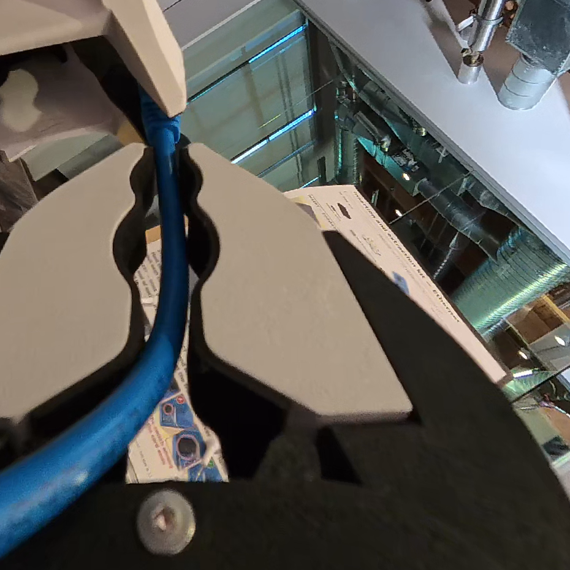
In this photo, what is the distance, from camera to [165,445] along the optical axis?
18.16 inches

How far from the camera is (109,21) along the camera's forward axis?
117mm

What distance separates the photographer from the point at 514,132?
2983 millimetres

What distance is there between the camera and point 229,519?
2.23 inches

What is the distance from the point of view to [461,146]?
2.984m

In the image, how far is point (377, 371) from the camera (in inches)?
3.09

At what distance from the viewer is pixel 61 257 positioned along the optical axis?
84 mm

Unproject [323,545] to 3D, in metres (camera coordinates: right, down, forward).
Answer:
(0.003, 0.024, 0.057)

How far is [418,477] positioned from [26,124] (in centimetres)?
14.9

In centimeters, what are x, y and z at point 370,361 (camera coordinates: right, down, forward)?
(1.1, 1.0, 8.0)

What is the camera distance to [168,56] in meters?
0.124

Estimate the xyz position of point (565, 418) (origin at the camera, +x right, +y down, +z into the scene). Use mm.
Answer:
(1827, 817, 4223)

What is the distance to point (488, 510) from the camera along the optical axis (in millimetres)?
68
